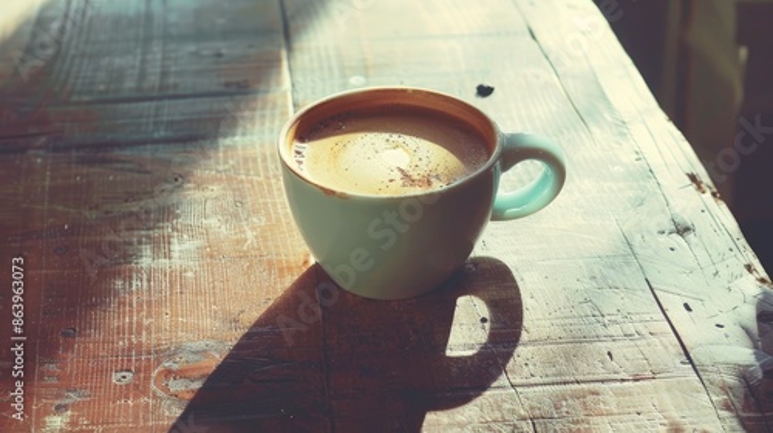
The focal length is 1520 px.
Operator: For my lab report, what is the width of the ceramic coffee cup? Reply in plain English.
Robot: I'd say 8.6cm.
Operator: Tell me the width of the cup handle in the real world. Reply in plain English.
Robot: I'd put it at 2.8cm.
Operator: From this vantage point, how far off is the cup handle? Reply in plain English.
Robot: Around 66.5cm.
